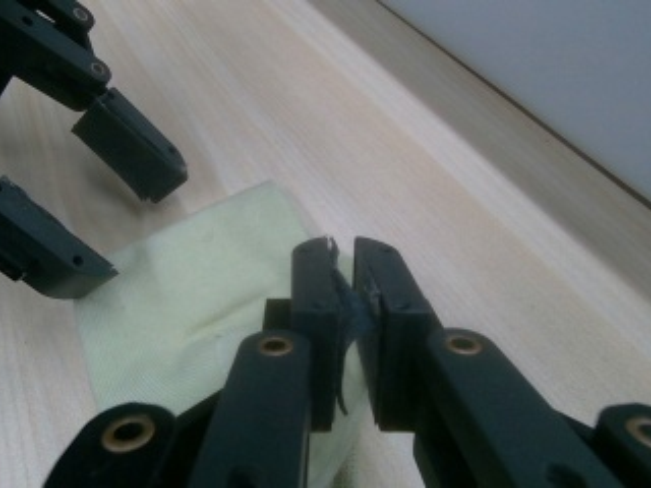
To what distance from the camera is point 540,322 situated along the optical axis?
0.152m

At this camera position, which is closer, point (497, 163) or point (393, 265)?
point (393, 265)

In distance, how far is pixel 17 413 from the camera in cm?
13.8

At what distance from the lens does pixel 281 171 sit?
0.619ft

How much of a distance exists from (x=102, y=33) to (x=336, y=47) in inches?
5.30

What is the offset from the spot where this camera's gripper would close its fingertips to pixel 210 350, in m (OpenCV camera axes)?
(-0.038, 0.026, 0.021)

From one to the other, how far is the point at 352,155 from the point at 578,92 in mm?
88

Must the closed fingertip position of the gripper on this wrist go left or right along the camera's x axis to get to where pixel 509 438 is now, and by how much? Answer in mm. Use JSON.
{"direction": "right", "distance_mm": 18}

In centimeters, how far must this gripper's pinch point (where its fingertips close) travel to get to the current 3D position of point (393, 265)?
3.0

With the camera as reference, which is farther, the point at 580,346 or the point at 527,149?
the point at 527,149

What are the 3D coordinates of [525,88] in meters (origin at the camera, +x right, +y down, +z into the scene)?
(0.085, -0.066, 0.192)

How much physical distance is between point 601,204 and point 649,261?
1.06 inches

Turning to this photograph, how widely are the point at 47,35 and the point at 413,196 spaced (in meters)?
0.141

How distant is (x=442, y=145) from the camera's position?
19.4 centimetres

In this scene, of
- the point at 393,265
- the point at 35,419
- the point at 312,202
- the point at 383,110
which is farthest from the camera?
the point at 383,110

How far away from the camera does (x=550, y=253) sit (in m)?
0.166

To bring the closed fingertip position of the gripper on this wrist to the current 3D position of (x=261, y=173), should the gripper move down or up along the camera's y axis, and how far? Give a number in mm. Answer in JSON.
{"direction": "up", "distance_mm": 37}

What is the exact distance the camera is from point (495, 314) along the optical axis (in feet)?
0.505

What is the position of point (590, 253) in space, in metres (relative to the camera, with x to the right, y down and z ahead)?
(0.096, 0.003, 0.166)

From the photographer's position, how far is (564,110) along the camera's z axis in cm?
18.2

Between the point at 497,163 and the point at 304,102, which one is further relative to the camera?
the point at 304,102

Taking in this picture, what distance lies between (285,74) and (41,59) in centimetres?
11.3

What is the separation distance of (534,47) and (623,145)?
5.0cm

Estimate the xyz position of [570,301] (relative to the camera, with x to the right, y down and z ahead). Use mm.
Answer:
(84, 20, 156)

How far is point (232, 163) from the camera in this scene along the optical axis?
0.629 feet

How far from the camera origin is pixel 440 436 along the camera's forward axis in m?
0.063

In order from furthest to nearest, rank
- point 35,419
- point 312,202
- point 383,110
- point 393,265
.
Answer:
1. point 383,110
2. point 312,202
3. point 35,419
4. point 393,265
